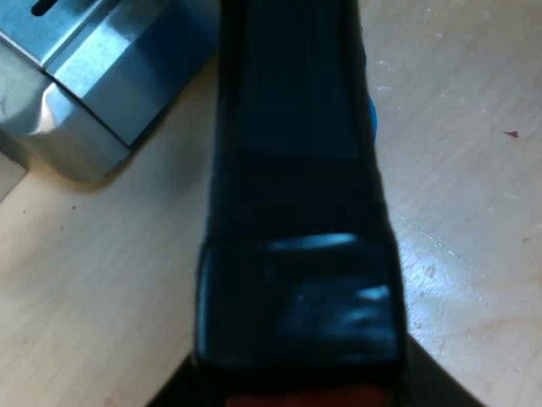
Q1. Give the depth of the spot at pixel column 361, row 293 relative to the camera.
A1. 75 mm.

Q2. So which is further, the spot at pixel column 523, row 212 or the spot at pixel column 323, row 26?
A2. The spot at pixel column 523, row 212.

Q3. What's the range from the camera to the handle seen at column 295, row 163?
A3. 80 mm.

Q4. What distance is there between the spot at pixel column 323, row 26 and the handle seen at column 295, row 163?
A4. 22 mm.

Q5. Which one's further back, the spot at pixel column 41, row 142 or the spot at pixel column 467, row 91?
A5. The spot at pixel column 467, row 91.

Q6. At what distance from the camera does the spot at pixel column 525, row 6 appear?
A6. 266 mm.

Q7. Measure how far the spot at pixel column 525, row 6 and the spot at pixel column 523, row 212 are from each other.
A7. 90 mm.

